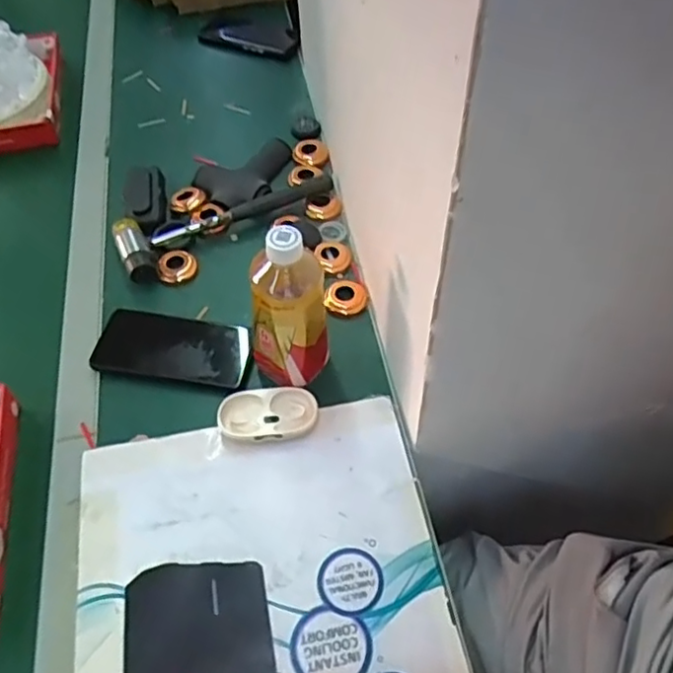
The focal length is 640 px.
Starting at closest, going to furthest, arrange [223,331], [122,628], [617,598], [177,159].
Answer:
[617,598], [122,628], [223,331], [177,159]

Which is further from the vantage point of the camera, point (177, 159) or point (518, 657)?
point (177, 159)

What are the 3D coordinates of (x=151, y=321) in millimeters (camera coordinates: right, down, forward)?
(-203, -17, 701)

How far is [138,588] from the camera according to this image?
0.55 metres

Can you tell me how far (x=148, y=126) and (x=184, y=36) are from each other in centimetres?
23.1

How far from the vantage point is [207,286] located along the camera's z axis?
75.0 centimetres

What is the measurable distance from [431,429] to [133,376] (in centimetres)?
31.1

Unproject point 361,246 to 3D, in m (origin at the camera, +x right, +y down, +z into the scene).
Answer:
(0.028, -0.101, 0.716)

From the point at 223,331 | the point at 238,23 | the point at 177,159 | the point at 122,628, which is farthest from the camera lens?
the point at 238,23

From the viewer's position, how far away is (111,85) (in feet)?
3.16

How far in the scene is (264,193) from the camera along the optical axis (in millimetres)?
804

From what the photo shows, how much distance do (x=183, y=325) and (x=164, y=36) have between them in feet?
1.98

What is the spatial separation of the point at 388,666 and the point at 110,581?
24.5 centimetres

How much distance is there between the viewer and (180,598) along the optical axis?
54.3 cm

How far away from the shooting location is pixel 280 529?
57.4 cm

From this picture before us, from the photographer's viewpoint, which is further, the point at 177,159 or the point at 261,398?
the point at 177,159

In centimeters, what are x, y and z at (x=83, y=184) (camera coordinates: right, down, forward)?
(-33.5, -20.2, 84.7)

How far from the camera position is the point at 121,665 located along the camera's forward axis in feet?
1.68

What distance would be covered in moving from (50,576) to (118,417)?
0.518ft

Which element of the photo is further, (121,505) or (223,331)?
(223,331)

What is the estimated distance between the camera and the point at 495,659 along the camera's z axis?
505mm

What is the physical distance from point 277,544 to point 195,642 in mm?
101

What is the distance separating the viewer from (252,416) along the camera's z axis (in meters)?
0.62
